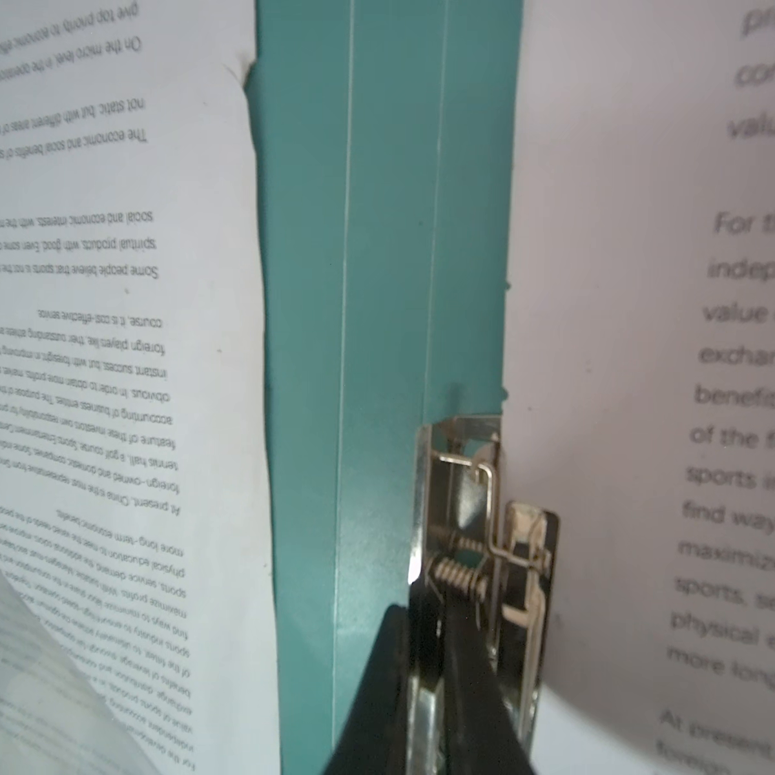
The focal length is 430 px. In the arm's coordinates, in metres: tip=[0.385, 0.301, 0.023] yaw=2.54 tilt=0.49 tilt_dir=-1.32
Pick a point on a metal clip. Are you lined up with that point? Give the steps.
Metal clip: at (487, 537)
Going straight down, the gripper lands at: (422, 607)
Error right in the image ≈ 0.016 m
Error up in the image ≈ 0.022 m
Image right, in the arm's axes = (cos(yaw), sin(yaw)) = (cos(2.54), sin(2.54)) = (-0.824, 0.566)
Image up, in the arm's axes = (-sin(yaw), cos(yaw)) = (-0.566, -0.824)
Move = error right · image right + error up · image up = 0.016 · (-0.824, 0.566) + 0.022 · (-0.566, -0.824) = (-0.026, -0.009) m
Goal = tip + move = (0.385, 0.301) + (-0.026, -0.009) = (0.359, 0.292) m
Length of the move = √((-0.026)² + (-0.009)²) = 0.028 m
Lined up (within 0.02 m)? 0.028 ≥ 0.02, so no
